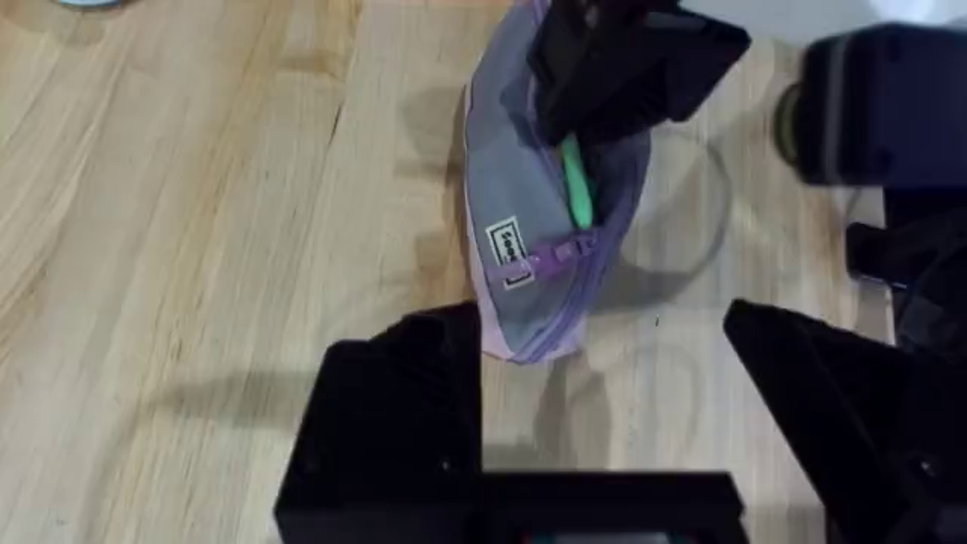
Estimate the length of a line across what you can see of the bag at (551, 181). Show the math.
Real span ≈ 10.6 cm
Edges: (465, 183), (643, 179)
Apparent span = √((643 - 465)² + (183 - 179)²) = 178 px
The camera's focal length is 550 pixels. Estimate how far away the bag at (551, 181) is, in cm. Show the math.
Depth = focal length × real span / apparent span = 550 × 10.6 / 178 = 32.8 cm
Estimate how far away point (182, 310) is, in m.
0.326
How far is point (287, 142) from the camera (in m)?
0.366
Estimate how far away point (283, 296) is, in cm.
34.0
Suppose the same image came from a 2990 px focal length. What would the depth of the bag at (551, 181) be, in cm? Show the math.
Depth = focal length × real span / apparent span = 2990 × 10.6 / 178 = 178.1 cm
